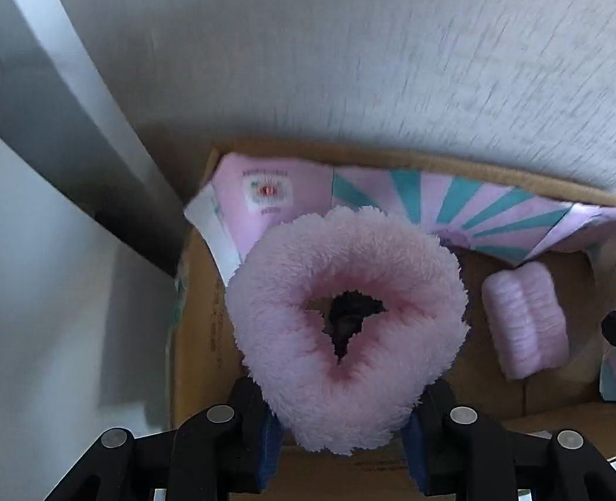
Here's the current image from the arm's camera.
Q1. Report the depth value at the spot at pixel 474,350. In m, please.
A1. 0.25

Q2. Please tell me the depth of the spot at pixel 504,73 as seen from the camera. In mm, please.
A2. 138

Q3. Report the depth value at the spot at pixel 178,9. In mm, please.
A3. 134

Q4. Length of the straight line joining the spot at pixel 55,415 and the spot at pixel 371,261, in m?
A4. 0.16

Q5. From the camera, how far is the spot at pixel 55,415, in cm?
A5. 13

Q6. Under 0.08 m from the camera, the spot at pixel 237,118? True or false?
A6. false

